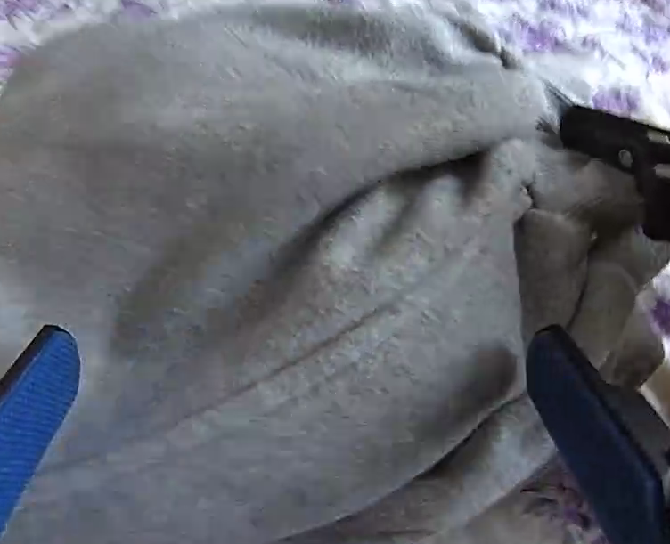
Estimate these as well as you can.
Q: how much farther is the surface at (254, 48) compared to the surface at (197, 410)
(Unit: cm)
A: Roughly 4.6 centimetres.
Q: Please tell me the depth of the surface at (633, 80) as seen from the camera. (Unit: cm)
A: Roughly 34.5 centimetres.
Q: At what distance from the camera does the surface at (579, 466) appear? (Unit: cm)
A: Roughly 8.7 centimetres.
